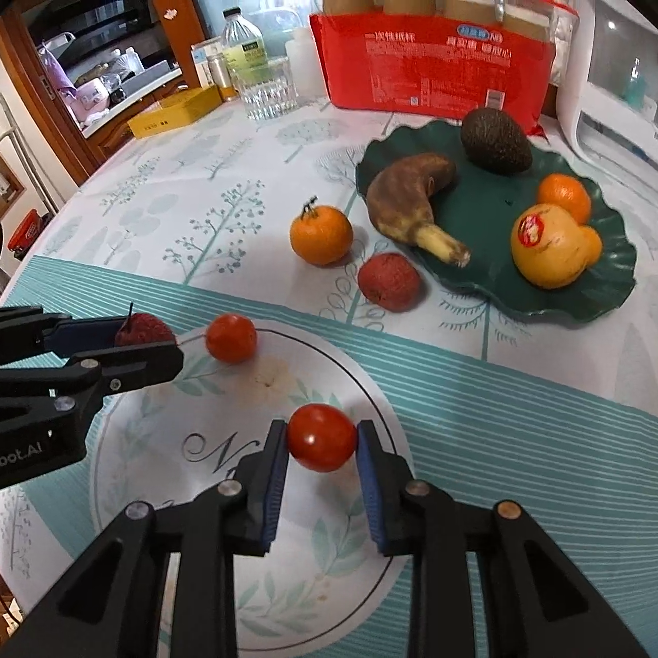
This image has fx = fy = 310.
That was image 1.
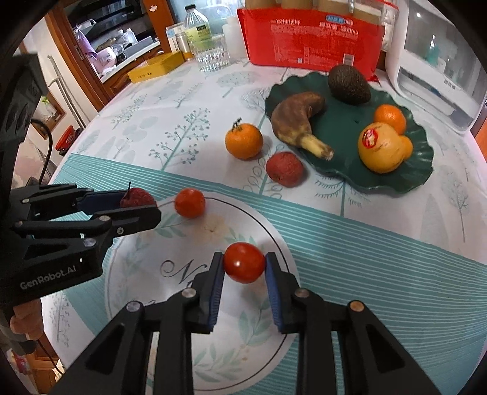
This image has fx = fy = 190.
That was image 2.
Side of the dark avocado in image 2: right.
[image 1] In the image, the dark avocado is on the right.
